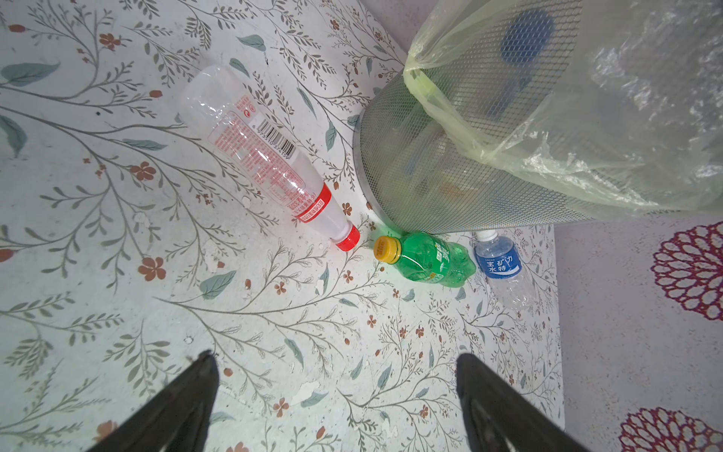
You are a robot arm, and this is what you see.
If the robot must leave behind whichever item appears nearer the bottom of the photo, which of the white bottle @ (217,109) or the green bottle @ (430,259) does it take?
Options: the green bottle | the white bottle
the white bottle
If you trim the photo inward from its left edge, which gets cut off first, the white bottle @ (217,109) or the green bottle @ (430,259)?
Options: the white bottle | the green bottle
the white bottle
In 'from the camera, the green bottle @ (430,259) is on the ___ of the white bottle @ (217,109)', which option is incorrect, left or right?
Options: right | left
left
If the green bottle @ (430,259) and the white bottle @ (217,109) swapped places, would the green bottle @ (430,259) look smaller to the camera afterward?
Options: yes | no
no
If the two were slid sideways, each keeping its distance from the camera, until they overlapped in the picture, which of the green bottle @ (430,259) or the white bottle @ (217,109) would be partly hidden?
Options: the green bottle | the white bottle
the green bottle
